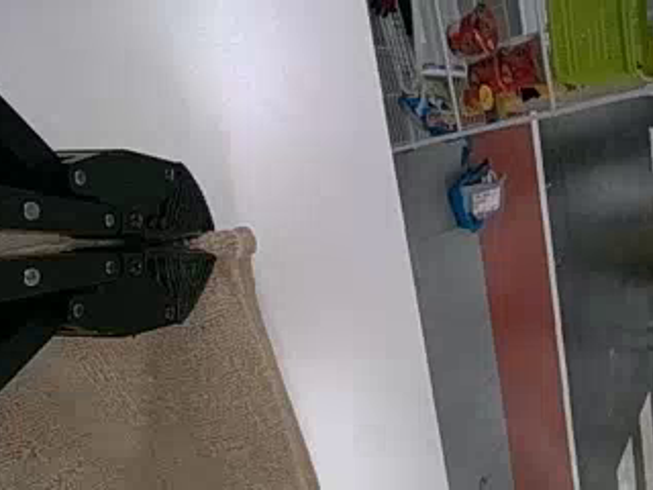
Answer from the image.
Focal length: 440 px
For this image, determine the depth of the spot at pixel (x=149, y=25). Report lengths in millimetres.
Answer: 258mm
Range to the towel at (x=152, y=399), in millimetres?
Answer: 245mm
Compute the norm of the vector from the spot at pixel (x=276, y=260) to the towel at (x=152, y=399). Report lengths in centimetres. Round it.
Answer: 12cm
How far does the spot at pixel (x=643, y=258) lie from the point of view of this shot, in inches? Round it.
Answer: 180in
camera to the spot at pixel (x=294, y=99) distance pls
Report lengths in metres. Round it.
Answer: 0.33m
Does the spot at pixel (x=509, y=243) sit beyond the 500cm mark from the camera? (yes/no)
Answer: No
